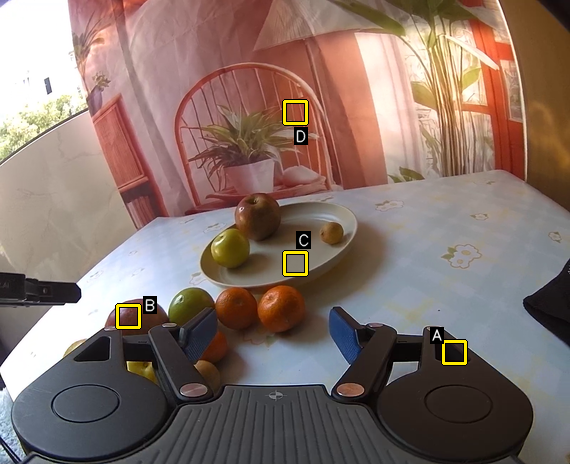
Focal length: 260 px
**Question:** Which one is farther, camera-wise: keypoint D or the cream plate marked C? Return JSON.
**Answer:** {"estimate": "keypoint D"}

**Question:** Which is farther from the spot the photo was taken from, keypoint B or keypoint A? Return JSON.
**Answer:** {"estimate": "keypoint B"}

